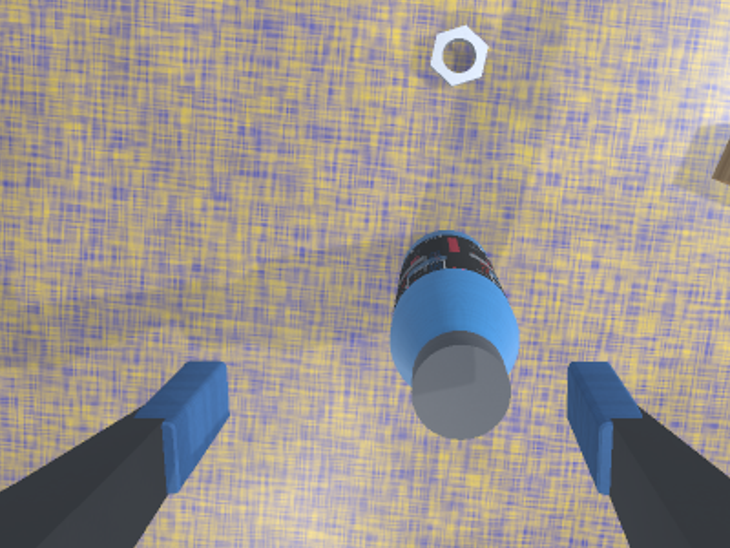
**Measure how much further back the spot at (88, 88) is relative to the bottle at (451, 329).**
around 12.4cm

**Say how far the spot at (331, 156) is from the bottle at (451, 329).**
around 15.0cm

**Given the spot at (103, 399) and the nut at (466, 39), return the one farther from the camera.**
the spot at (103, 399)

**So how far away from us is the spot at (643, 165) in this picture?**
around 30.8cm

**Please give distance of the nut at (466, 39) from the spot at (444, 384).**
around 17.9cm

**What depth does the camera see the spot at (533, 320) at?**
around 33.4cm

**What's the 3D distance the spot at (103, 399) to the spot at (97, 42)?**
around 18.9cm

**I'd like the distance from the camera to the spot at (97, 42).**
around 32.2cm

